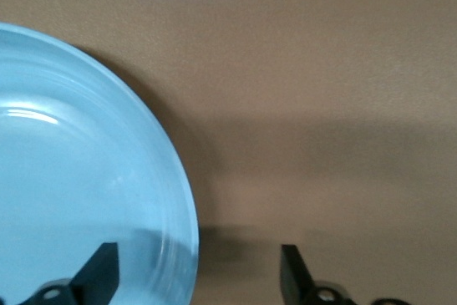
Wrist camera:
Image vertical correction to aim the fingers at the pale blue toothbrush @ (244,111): Not visible
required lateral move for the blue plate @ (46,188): Left
